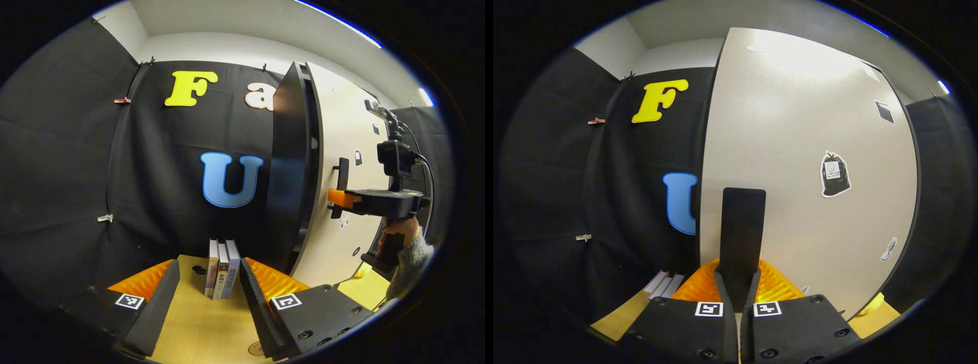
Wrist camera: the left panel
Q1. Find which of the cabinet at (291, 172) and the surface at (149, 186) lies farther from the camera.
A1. surface at (149, 186)

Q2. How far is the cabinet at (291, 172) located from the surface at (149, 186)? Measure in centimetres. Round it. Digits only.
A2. 67

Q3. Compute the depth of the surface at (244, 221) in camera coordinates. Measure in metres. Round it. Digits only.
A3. 0.83

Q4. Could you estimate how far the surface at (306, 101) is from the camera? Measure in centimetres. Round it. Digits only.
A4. 37

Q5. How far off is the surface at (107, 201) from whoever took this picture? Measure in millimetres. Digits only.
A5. 611

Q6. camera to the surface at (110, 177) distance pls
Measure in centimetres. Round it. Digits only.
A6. 62

